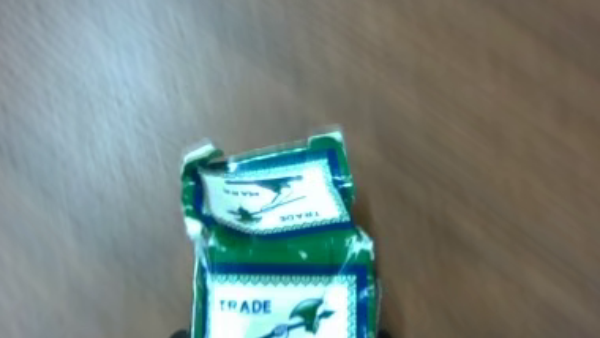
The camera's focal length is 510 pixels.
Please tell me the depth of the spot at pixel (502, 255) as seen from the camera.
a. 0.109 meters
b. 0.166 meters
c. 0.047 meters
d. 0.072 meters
a
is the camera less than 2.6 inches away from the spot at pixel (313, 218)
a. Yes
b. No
b
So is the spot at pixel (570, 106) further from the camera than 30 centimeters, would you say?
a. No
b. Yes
a
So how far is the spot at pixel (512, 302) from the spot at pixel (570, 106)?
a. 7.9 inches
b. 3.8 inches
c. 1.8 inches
c
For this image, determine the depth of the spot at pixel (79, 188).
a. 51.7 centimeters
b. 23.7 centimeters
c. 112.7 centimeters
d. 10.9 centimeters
d
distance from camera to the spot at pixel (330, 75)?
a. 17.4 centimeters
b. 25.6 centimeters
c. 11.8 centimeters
c
